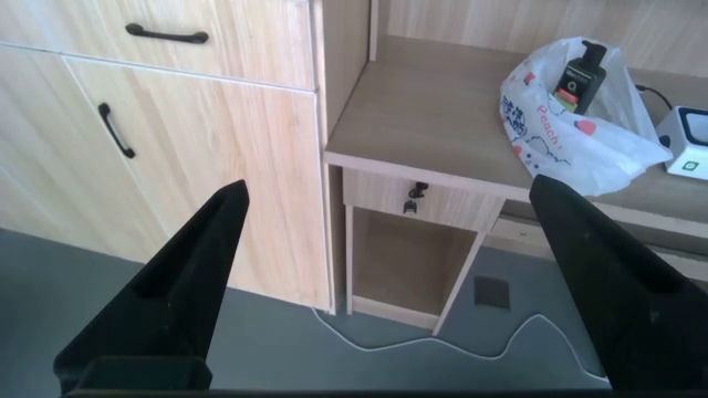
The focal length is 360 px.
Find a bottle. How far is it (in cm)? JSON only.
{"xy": [578, 80], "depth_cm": 58.5}
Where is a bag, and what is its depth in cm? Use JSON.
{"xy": [553, 133], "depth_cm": 50.7}
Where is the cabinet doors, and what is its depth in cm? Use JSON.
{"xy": [166, 155], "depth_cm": 65.4}
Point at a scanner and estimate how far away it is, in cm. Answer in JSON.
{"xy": [691, 138], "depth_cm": 53.0}
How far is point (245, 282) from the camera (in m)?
0.95
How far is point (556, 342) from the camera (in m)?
0.99
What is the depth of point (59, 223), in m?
0.97
